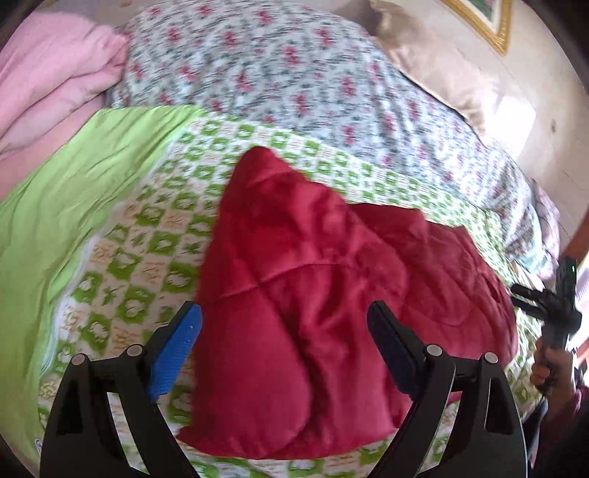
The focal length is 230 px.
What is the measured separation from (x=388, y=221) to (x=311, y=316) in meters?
0.194

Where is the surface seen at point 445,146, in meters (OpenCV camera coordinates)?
(0.502, -0.295, 0.527)

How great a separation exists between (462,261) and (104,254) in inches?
19.56

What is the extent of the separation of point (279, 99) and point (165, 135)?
271 millimetres

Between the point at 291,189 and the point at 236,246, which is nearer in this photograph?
the point at 236,246

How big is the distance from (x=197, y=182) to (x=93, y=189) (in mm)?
200

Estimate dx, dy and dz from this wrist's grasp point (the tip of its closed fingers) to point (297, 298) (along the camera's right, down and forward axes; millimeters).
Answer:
(11, 10, 42)

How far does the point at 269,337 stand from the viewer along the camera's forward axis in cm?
15.0

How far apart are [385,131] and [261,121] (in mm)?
321

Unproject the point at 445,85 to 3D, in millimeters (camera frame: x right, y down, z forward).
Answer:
(480, -462, 419)

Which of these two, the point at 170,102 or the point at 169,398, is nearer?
the point at 169,398

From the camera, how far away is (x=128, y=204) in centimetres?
28.7

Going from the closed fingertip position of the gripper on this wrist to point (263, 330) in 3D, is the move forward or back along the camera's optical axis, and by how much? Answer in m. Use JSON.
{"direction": "forward", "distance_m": 0.022}

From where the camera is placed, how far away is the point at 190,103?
0.454 m

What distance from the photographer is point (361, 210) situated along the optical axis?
304 mm

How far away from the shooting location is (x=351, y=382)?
13.6 cm

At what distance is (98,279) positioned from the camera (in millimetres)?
199

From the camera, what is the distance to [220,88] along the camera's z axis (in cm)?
42.9

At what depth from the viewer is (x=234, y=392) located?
0.122 meters

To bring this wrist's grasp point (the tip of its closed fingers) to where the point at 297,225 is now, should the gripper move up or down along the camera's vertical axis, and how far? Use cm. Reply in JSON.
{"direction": "up", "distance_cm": 4.9}

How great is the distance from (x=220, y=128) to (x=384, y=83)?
416mm

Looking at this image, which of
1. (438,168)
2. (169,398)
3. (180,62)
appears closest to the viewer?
(169,398)

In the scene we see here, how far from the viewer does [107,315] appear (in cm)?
18.1

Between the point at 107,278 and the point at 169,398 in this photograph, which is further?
the point at 107,278

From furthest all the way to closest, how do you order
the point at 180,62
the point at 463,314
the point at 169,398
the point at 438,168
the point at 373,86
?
the point at 438,168 > the point at 373,86 > the point at 180,62 > the point at 463,314 > the point at 169,398

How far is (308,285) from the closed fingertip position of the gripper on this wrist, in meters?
0.055

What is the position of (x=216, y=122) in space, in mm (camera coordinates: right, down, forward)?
(-157, -276, 460)
